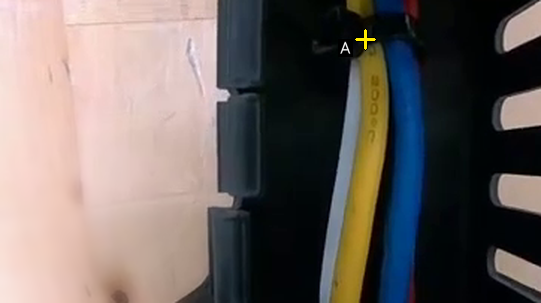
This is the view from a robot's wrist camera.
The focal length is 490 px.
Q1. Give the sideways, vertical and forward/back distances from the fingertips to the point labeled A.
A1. left 0 cm, up 6 cm, back 0 cm

